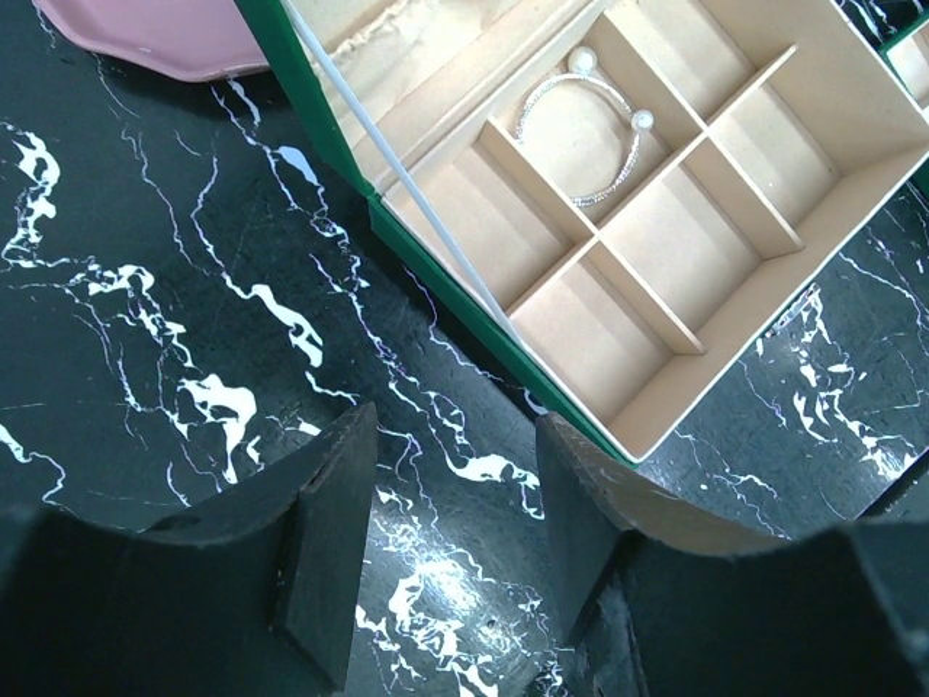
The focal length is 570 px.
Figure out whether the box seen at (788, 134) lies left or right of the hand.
I'd say right.
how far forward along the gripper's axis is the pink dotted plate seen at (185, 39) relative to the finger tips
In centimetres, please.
Approx. 21.6 cm.
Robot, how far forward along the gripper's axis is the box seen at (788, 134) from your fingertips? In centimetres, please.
Close to 22.7 cm.
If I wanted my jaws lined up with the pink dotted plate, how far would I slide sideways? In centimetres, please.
Roughly 13.9 cm left for the pink dotted plate.
